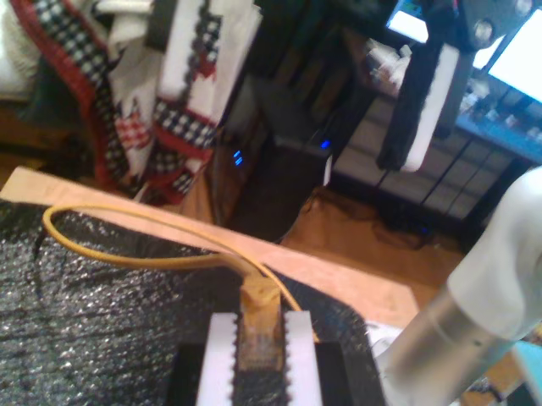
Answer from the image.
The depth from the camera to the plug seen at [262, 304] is 5 in.
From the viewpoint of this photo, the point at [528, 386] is 26 in away.
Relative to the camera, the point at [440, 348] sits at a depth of 22 in.
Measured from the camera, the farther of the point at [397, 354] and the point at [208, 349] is the point at [397, 354].
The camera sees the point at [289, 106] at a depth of 77 in.
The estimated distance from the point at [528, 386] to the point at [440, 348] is 7 in.
